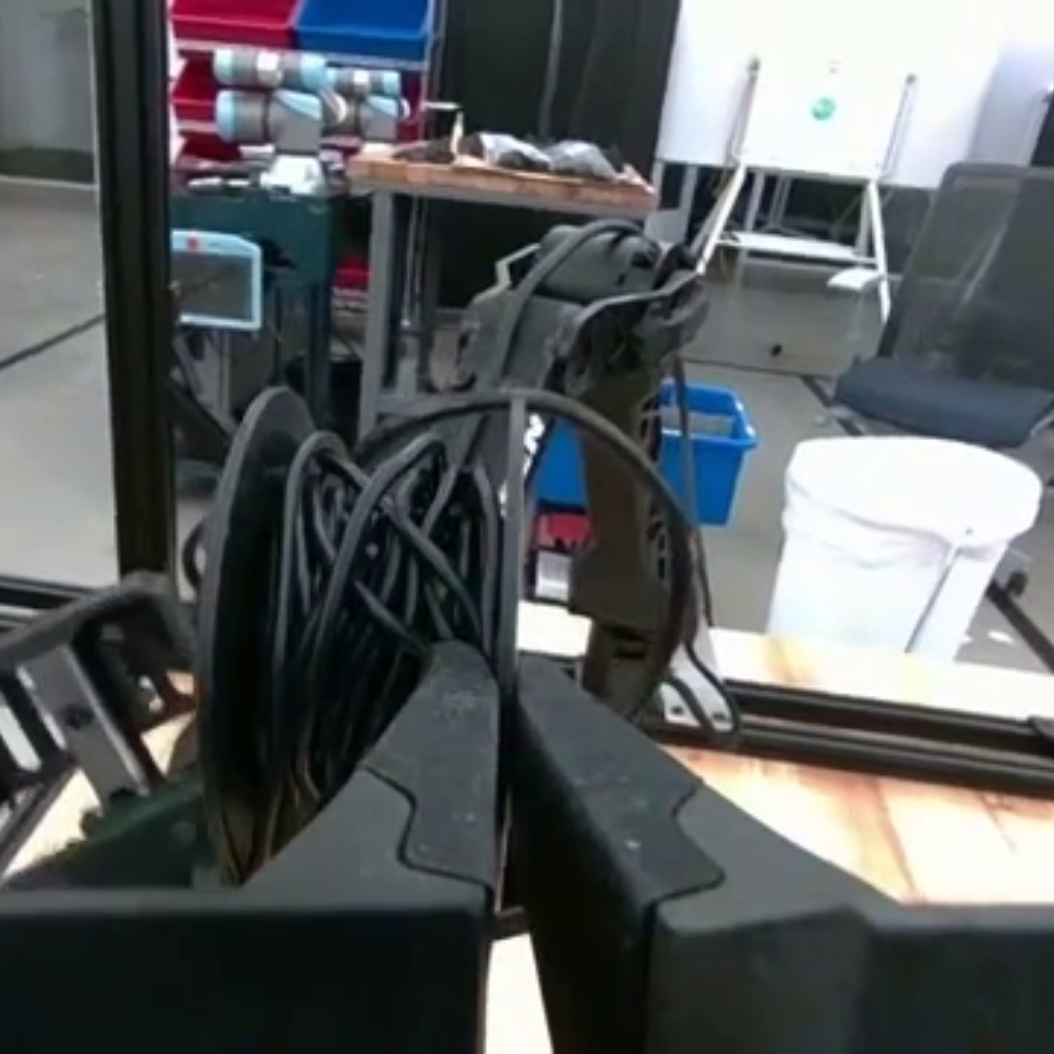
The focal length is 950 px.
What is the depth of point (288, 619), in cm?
12.3
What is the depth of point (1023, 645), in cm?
244.2
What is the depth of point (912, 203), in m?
4.44
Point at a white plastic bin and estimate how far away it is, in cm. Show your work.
Position in the image: (912, 510)
Edge pixels: (785, 528), (1002, 556)
Size in the image = √((1002 - 785)² + (556 - 528)²) = 219 px
Real size ≈ 38.6 cm
Distance from the camera = focal length · real size / size in the image = 950 · 38.6 / 219 = 167.4 cm
